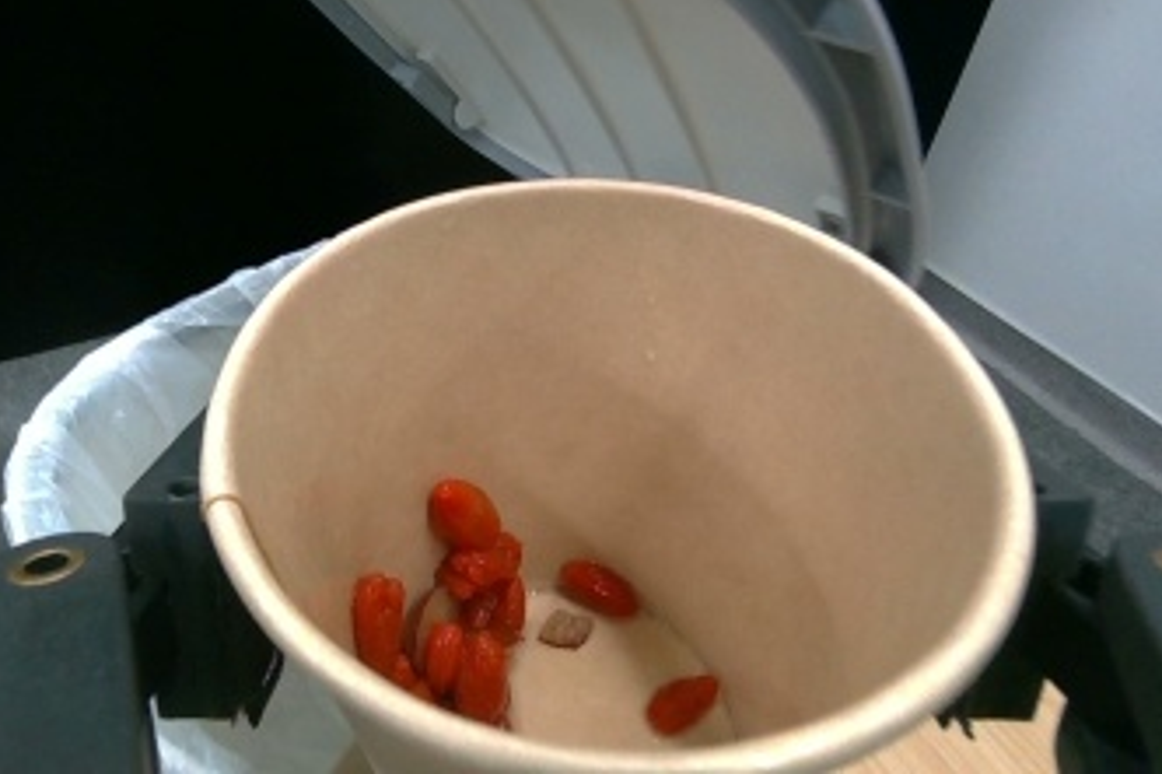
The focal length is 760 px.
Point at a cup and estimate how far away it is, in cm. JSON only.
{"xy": [740, 390], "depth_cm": 11.4}
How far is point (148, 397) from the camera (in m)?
0.240
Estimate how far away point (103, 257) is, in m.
1.078
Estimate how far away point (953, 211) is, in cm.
155.9
